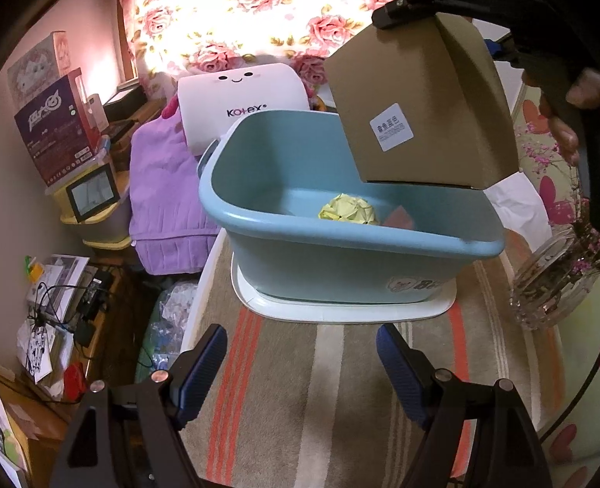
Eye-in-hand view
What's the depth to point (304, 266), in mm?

About 219 mm

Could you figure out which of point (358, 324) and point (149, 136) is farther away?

Point (149, 136)

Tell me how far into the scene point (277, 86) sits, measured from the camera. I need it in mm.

About 573 mm

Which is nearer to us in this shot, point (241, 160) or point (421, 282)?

Point (421, 282)

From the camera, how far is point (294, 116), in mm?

About 321 mm

